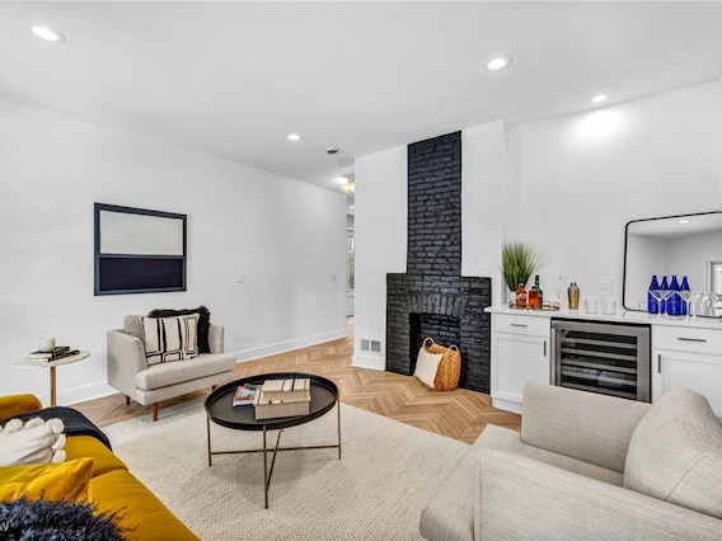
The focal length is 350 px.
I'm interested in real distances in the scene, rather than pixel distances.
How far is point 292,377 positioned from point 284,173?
3.48 metres

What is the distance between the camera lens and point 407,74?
2.58 m

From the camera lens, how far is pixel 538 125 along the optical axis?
354cm

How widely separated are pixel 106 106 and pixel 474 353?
13.4 feet

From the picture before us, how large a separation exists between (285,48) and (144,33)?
0.83 meters

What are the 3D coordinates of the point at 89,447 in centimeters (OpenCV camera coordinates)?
(-117, 76, 147)

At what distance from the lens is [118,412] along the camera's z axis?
294 centimetres

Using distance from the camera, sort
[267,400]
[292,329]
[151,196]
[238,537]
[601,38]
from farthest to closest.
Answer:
[292,329] → [151,196] → [601,38] → [267,400] → [238,537]

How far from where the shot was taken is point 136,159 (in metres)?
3.59

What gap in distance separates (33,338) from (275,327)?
2689 mm

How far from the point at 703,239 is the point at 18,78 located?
520 cm

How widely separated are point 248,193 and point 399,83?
2.75 m

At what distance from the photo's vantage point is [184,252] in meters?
3.99

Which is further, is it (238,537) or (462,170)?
(462,170)

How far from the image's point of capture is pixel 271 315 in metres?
5.03

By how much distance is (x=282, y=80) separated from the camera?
8.57 ft

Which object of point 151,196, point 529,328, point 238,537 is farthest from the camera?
point 151,196

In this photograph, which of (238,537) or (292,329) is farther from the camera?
(292,329)

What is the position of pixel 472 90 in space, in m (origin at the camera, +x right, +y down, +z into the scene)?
(0.88, -1.43, 2.86)

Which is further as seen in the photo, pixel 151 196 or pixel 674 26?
pixel 151 196

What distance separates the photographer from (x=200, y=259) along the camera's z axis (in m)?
4.17

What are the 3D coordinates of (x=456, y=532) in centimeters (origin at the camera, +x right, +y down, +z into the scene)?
(29, 81, 110)

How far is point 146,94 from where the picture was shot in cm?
277
